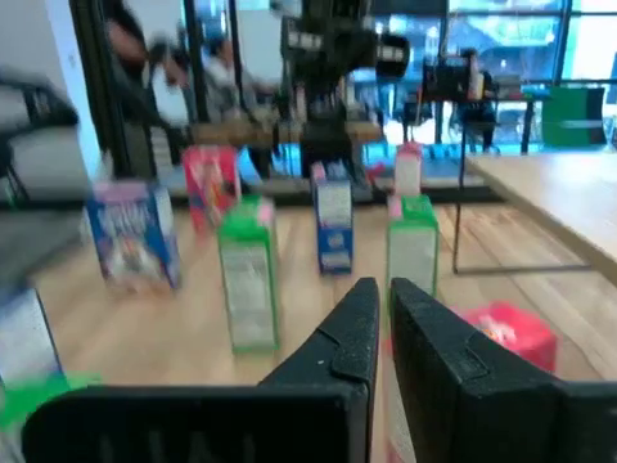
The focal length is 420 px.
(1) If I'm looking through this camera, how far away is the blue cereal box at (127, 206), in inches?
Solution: The camera is 17.0 inches from the blue cereal box at (127, 206).
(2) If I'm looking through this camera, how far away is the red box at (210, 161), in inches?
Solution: The camera is 24.5 inches from the red box at (210, 161).
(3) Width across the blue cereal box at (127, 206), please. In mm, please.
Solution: I'd say 82 millimeters.
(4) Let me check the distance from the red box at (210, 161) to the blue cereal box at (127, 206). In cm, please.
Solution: Roughly 20.6 centimeters.
